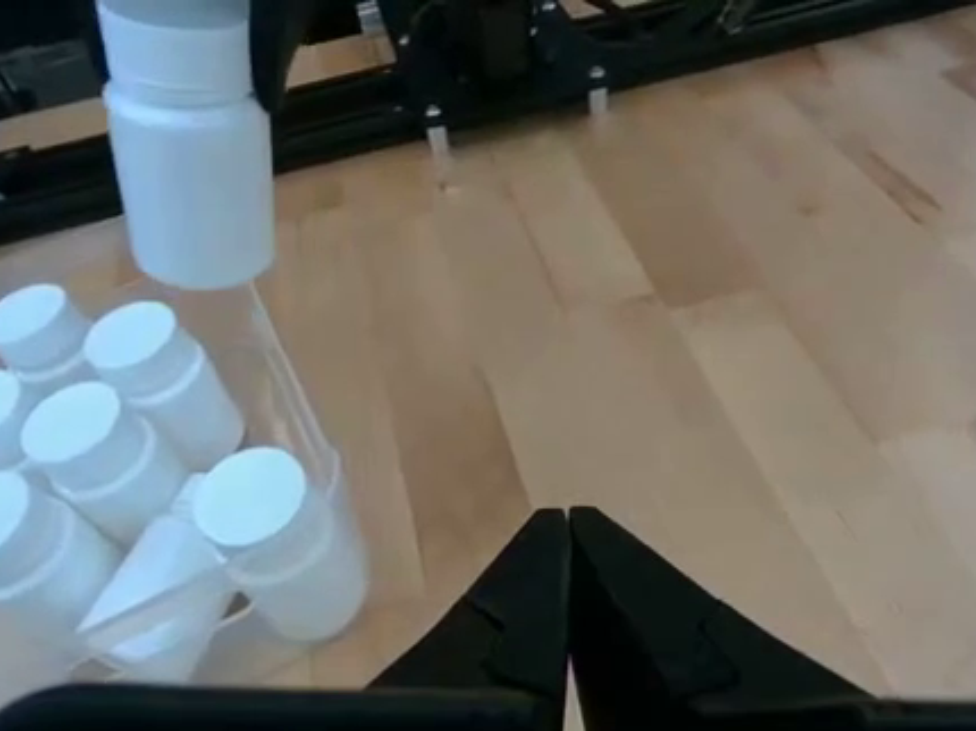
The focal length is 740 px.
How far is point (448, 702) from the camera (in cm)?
3.5
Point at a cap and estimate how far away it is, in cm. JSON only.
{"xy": [32, 325], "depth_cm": 29.3}
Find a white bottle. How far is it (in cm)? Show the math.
Position in the image: (184, 112)
Edge pixels: (114, 152), (269, 126)
Size in the image = √((269 − 114)² + (152 − 126)²) = 157 px
True size ≈ 4.0 cm
Depth = focal length × true size ÷ size in the image = 740 × 4.0 ÷ 157 = 18.9 cm
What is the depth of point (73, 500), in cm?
25.9
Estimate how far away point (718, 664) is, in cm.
6.2
